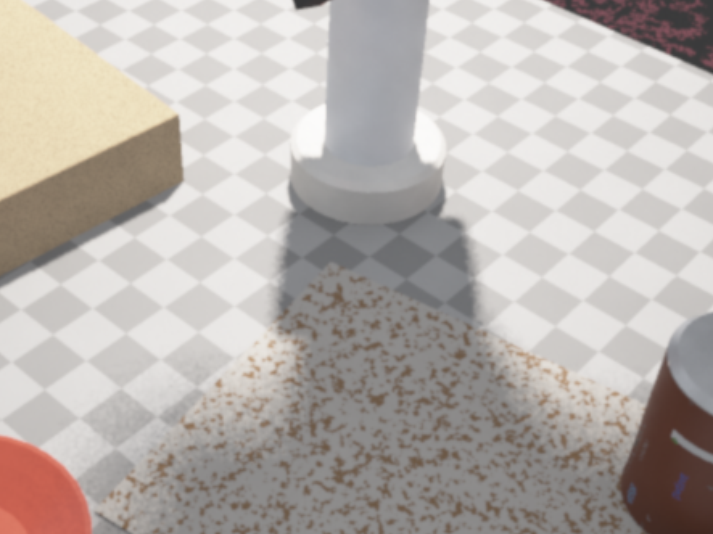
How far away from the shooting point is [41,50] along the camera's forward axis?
0.793 meters

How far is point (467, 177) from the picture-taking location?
80.5 cm

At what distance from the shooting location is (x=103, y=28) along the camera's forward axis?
92.3 centimetres

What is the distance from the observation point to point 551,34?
0.946 metres

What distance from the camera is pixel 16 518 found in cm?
57.5

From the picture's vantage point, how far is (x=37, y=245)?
28.25 inches

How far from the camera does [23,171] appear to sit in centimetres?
69.6

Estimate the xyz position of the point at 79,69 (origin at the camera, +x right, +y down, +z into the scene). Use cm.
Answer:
(-18.8, -13.4, 77.8)

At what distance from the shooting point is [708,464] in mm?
535

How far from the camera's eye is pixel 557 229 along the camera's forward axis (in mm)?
769
